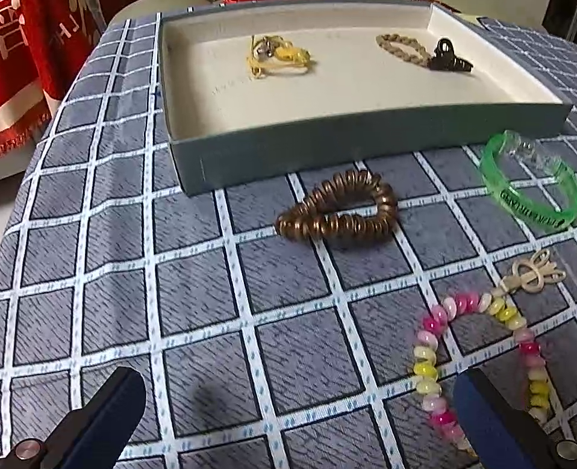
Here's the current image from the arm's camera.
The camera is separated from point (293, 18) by 32 cm.
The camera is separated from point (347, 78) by 26 cm.
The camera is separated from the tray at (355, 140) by 19 cm.
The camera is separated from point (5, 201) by 94 cm.
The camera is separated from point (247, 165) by 18 cm.
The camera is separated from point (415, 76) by 27 cm.
